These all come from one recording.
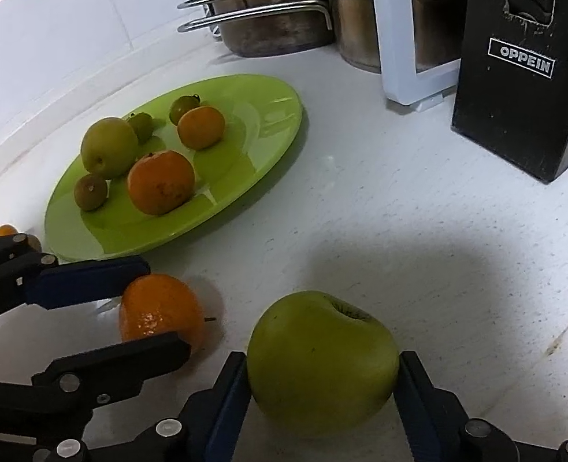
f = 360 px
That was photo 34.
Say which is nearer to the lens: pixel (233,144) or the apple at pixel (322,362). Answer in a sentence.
Looking at pixel (233,144) and the apple at pixel (322,362), the camera sits closer to the apple at pixel (322,362).
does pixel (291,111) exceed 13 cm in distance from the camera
Yes.
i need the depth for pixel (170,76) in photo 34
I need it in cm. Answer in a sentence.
The depth of pixel (170,76) in photo 34 is 43.9 cm.
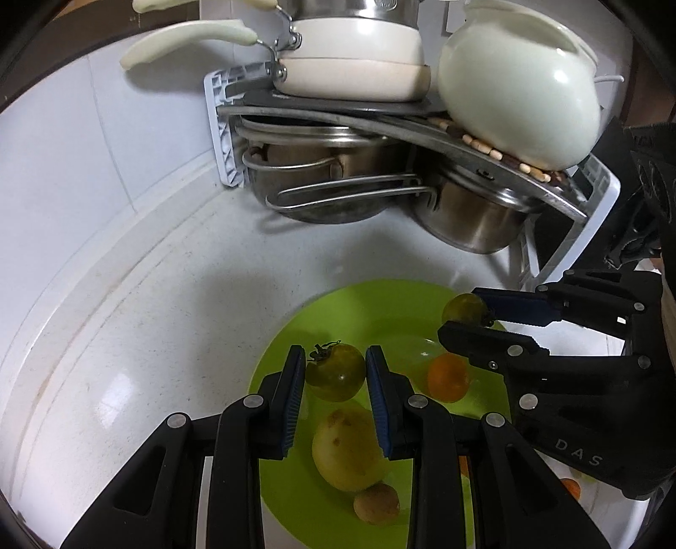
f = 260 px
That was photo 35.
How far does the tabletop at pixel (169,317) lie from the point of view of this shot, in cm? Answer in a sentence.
The tabletop at pixel (169,317) is at a depth of 20.0 cm.
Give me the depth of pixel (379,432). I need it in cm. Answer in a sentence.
The distance between the lens and pixel (379,432) is 7.9 cm.
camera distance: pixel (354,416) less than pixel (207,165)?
Yes.
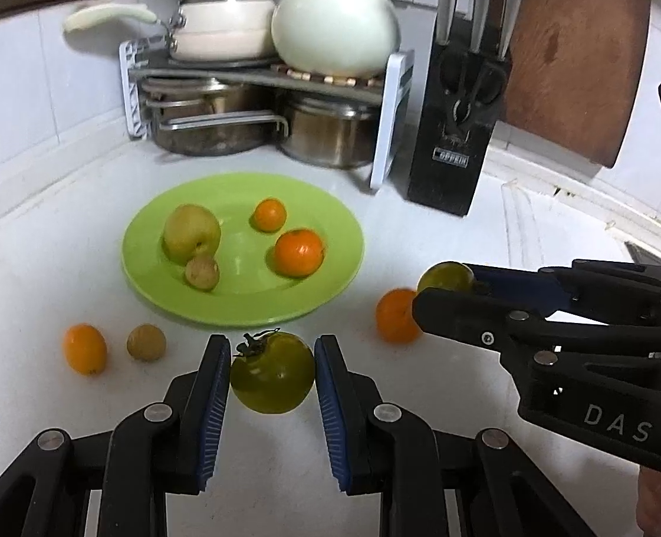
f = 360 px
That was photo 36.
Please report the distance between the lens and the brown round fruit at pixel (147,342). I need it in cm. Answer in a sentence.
The scene depth at the brown round fruit at pixel (147,342) is 21.5 cm.
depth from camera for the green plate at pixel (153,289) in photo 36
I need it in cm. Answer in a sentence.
The estimated depth of the green plate at pixel (153,289) in photo 36 from the camera is 25.1 cm.
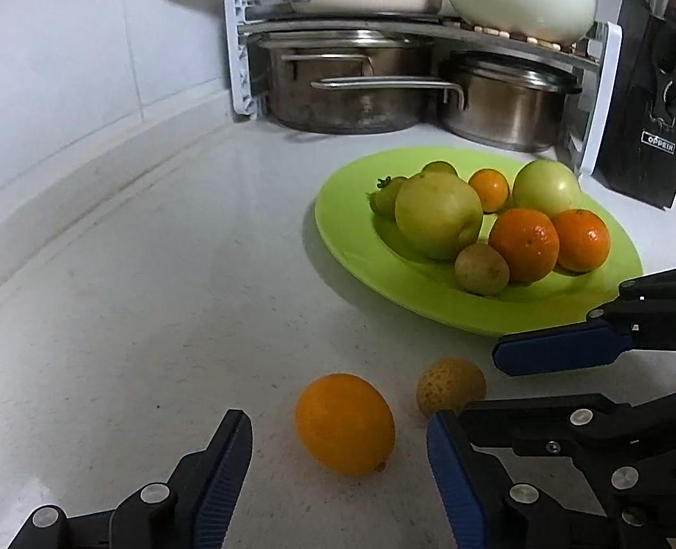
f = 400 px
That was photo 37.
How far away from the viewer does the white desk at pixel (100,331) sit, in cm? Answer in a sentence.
Relative to the camera, the white desk at pixel (100,331) sits at a depth of 18.9 cm.
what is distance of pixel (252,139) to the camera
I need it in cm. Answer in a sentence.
Pixel (252,139) is at a depth of 40.9 cm.
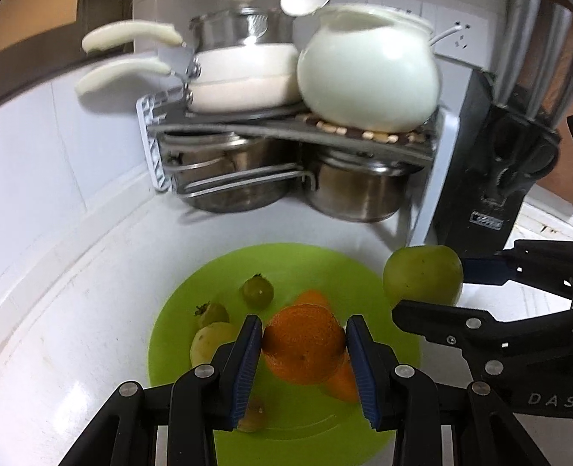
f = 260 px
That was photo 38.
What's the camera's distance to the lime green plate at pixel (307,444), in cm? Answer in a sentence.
As far as I can tell, the lime green plate at pixel (307,444) is 13.1 cm from the camera.
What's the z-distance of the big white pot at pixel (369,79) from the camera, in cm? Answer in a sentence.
The distance from the camera to the big white pot at pixel (369,79) is 19.2 cm.
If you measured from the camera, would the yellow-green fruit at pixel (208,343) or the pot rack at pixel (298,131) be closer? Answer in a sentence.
From the camera's viewpoint, the closer of the yellow-green fruit at pixel (208,343) and the pot rack at pixel (298,131) is the yellow-green fruit.
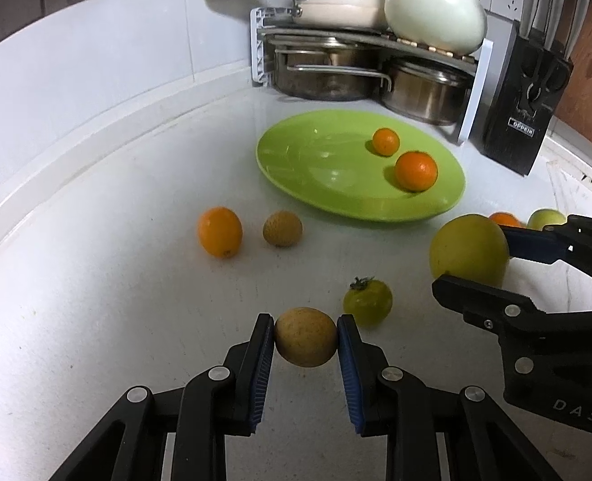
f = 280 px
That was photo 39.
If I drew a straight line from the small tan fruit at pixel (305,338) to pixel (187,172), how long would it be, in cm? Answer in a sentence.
The estimated distance from pixel (187,172) to the small tan fruit at pixel (305,338) is 24.1 cm.
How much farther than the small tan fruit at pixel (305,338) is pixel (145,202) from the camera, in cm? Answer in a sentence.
The difference in camera distance, pixel (145,202) minus the small tan fruit at pixel (305,338), is 14.1 cm.
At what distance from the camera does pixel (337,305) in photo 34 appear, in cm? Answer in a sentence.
The distance from the camera to pixel (337,305) in photo 34 is 11.1 cm.
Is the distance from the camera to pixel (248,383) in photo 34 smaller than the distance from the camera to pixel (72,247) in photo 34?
Yes.
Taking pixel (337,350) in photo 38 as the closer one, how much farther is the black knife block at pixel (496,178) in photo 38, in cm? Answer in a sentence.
The additional distance from the camera to the black knife block at pixel (496,178) in photo 38, beyond pixel (337,350) in photo 38, is 9.4 cm.
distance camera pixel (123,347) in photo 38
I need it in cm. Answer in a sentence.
The camera is separated from pixel (123,347) in photo 38 by 19.5 cm.
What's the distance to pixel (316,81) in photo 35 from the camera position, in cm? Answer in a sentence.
The camera's distance to pixel (316,81) in photo 35 comes out to 17.4 cm.
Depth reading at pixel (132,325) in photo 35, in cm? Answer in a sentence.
In camera coordinates, pixel (132,325) in photo 35 has a depth of 19.1 cm.
